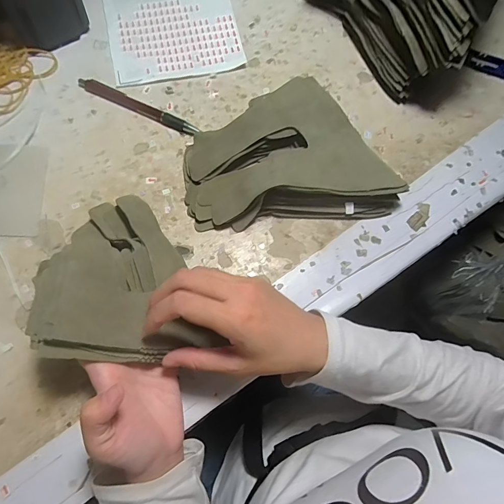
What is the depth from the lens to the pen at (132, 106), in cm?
37.6
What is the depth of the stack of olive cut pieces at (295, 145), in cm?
35.4
